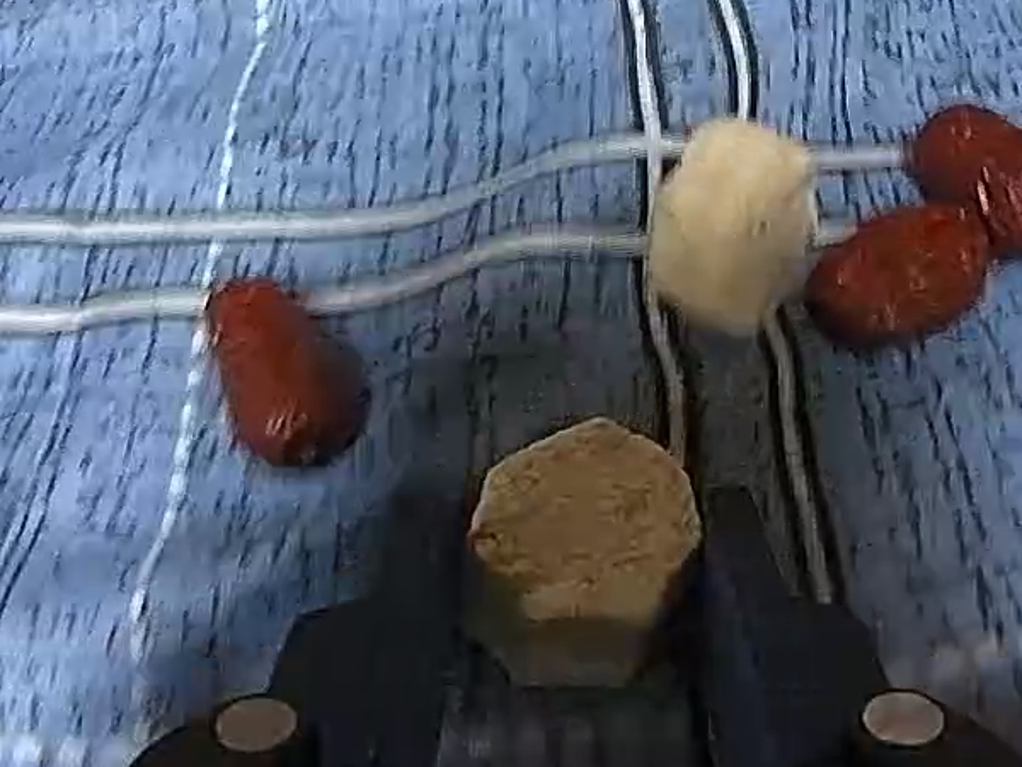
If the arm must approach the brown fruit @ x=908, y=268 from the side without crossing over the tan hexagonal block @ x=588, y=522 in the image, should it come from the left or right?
right

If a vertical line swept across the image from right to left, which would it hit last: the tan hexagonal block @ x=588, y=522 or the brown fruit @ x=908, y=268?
the tan hexagonal block

